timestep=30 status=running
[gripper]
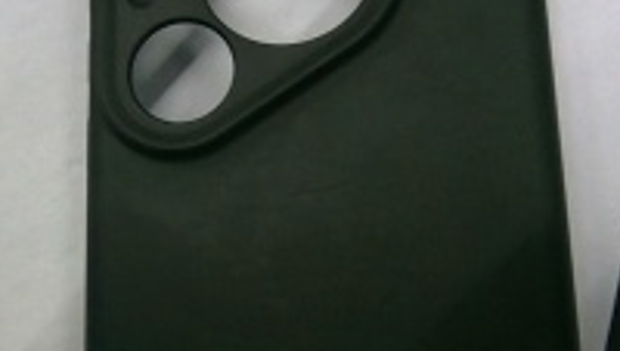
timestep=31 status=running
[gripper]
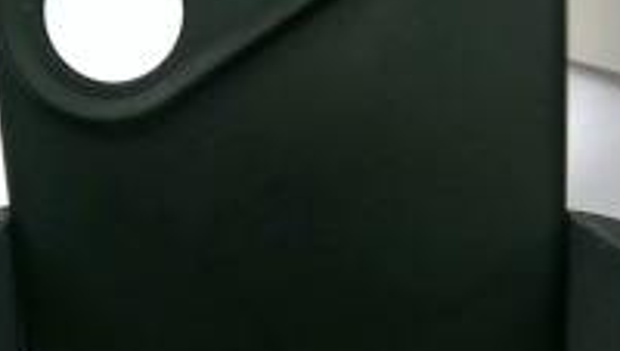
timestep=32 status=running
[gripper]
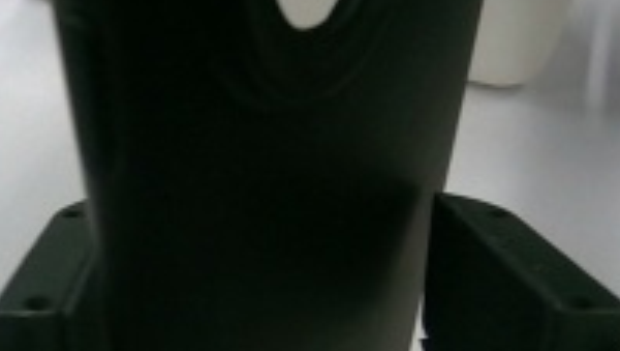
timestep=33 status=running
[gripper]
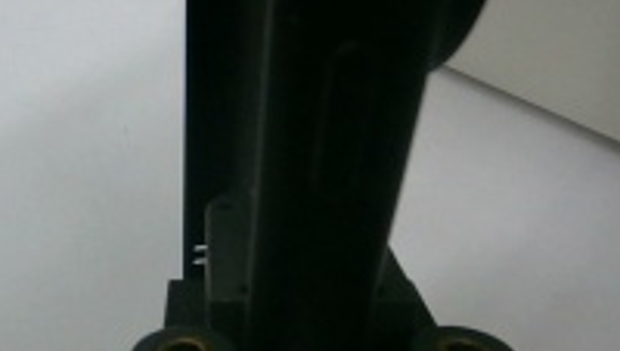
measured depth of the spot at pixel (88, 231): 23.3cm
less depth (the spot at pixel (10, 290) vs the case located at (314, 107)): the case located at (314, 107)
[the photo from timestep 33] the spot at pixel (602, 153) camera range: 29.7cm
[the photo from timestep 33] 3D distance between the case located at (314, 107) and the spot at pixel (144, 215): 19.5cm
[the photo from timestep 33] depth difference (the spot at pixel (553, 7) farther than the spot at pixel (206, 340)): 19.6cm
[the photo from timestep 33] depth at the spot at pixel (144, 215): 24.2cm
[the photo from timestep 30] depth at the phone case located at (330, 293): 11.1cm
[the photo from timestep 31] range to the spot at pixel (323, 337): 8.9cm
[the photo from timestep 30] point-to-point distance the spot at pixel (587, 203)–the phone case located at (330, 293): 4.5cm
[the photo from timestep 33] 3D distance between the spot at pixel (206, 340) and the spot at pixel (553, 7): 23.7cm
